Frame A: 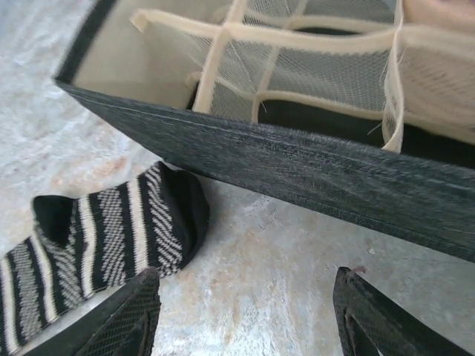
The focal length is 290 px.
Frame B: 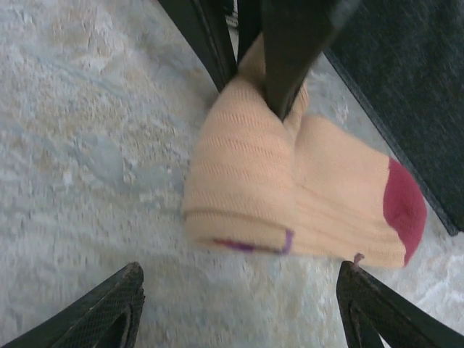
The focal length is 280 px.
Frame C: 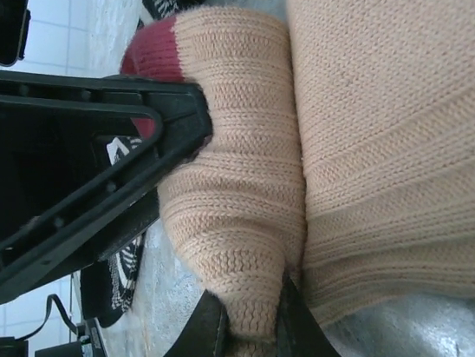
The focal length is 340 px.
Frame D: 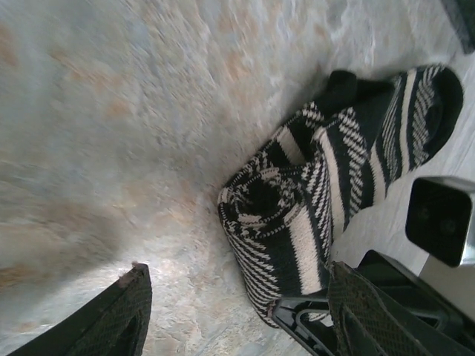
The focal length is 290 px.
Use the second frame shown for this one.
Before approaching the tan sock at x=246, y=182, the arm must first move 0 centimeters right and 3 centimeters up.
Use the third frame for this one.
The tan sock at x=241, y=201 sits 3 centimeters from the gripper's fingertips.
